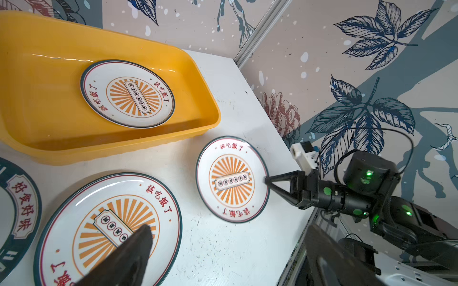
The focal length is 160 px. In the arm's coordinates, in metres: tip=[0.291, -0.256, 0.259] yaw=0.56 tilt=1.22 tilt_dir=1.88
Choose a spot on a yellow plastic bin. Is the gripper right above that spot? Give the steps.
Yellow plastic bin: pixel (51, 126)
Going straight down, the gripper lands at: (139, 261)
Gap right in the picture ≈ -0.189 m
Gap up in the picture ≈ 0.164 m
Picture right, in the arm's axes = (cos(yaw), sin(yaw)) = (cos(0.56), sin(0.56)) = (0.847, 0.531)
Picture up, in the arm's axes = (-sin(yaw), cos(yaw)) = (-0.531, 0.847)
Move = gap right · picture right + gap up · picture up = -0.189 · (0.847, 0.531) + 0.164 · (-0.531, 0.847) = (-0.247, 0.039) m
Goal = tip + move = (0.291, -0.256) + (-0.247, 0.039) = (0.044, -0.217) m
Length of the move = √((-0.247)² + 0.039²) = 0.250 m
Lined up (within 0.02 m)? 0.250 ≥ 0.02, so no
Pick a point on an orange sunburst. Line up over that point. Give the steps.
Orange sunburst: pixel (234, 197)
Going straight down, the gripper lands at: (139, 261)
Gap right in the picture ≈ 0.145 m
Gap up in the picture ≈ 0.106 m
Picture right, in the arm's axes = (cos(yaw), sin(yaw)) = (cos(0.56), sin(0.56)) = (0.847, 0.531)
Picture up, in the arm's axes = (-sin(yaw), cos(yaw)) = (-0.531, 0.847)
Move = gap right · picture right + gap up · picture up = 0.145 · (0.847, 0.531) + 0.106 · (-0.531, 0.847) = (0.067, 0.167) m
Goal = tip + move = (0.291, -0.256) + (0.067, 0.167) = (0.358, -0.089) m
Length of the move = √(0.067² + 0.167²) = 0.180 m
Already lined up (within 0.02 m)? 0.180 ≥ 0.02, so no
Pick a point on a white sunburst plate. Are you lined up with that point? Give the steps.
White sunburst plate: pixel (231, 170)
Going straight down, the gripper lands at: (139, 261)
Gap right in the picture ≈ 0.133 m
Gap up in the picture ≈ 0.159 m
Picture right, in the arm's axes = (cos(yaw), sin(yaw)) = (cos(0.56), sin(0.56)) = (0.847, 0.531)
Picture up, in the arm's axes = (-sin(yaw), cos(yaw)) = (-0.531, 0.847)
Move = gap right · picture right + gap up · picture up = 0.133 · (0.847, 0.531) + 0.159 · (-0.531, 0.847) = (0.028, 0.205) m
Goal = tip + move = (0.291, -0.256) + (0.028, 0.205) = (0.319, -0.051) m
Length of the move = √(0.028² + 0.205²) = 0.207 m
Lined up (within 0.02 m)? 0.207 ≥ 0.02, so no
